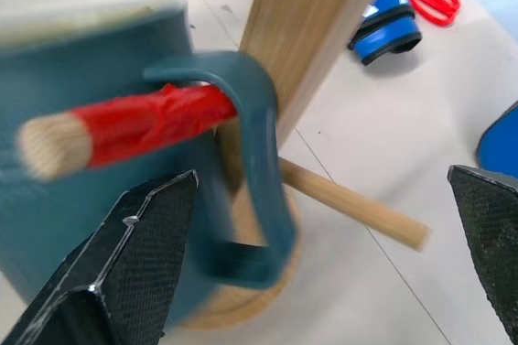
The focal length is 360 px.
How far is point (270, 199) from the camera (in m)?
0.107
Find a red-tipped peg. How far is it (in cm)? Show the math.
Position in the image: (164, 117)
Edge pixels: (117, 98), (132, 156)
Span in pixels = sqrt((132 - 117)^2 + (156 - 98)^2) = 60 px
Physical span: about 1.2 cm
Depth = focal length * physical span / span in pixels = 360 * 1.2 / 60 = 7.2 cm
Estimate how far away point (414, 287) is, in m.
0.261
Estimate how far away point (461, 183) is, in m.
0.095
